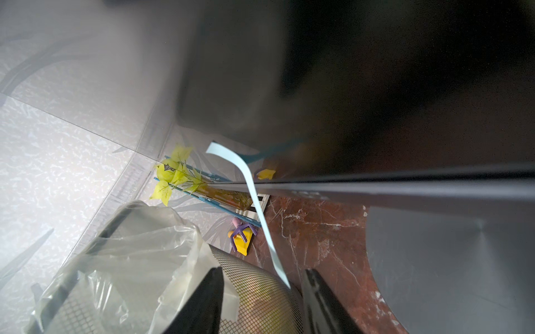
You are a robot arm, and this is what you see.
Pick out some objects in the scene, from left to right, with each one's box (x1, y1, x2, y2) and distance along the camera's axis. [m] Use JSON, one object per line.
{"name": "clear plastic bag", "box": [26, 201, 239, 334], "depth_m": 0.143}
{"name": "mesh trash can", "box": [26, 202, 303, 334], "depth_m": 0.222}
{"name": "yellow artificial flower", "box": [150, 180, 172, 206], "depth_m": 0.495}
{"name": "yellow artificial flower", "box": [156, 159, 182, 183], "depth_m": 0.501}
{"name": "yellow toy", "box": [228, 227, 253, 256], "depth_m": 0.515}

